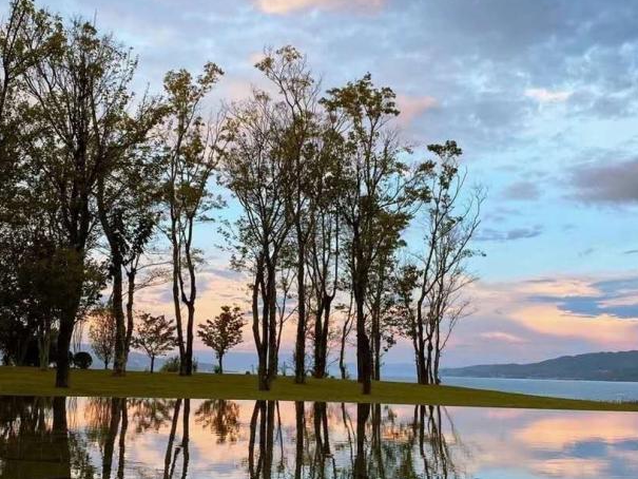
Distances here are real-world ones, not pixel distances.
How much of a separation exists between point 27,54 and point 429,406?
26590 millimetres

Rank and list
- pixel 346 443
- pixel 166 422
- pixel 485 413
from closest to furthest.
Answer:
1. pixel 346 443
2. pixel 166 422
3. pixel 485 413

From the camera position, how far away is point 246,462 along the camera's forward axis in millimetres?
14290

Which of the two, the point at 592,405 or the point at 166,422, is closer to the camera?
the point at 166,422

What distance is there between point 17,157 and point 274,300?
20481mm

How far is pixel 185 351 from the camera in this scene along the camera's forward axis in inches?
2034

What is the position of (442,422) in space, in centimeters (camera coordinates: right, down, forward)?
(432, 642, 2679)

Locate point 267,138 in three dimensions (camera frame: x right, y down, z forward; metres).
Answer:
(-3.29, -6.38, 47.69)

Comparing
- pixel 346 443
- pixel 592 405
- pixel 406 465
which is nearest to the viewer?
pixel 406 465

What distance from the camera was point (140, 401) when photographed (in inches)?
1223

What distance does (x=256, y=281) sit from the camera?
52.4 meters

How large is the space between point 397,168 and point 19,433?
33.5 m

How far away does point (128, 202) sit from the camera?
4668cm

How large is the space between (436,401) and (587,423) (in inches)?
443

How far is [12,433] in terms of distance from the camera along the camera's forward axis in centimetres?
1696

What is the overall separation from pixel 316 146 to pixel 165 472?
121 ft

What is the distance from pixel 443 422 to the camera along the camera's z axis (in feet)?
88.0

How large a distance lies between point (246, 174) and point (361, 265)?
31.0 ft

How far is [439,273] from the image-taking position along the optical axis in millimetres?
66952

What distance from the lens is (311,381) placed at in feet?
180

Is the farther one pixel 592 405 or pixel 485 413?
pixel 592 405

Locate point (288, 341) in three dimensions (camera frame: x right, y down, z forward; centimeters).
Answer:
(-324, 1065, 7925)

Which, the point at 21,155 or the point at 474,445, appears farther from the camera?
the point at 21,155
